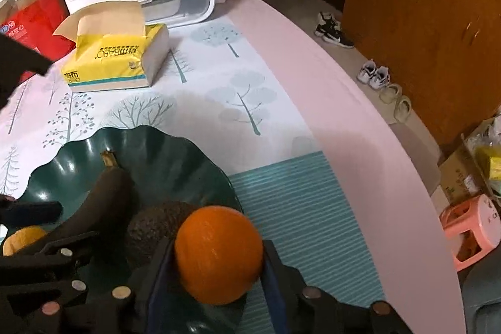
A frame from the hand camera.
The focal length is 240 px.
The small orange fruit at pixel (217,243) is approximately 3.8 cm in width.
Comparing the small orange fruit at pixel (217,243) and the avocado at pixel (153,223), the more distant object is the avocado.
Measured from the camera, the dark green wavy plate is 20.8 cm away.
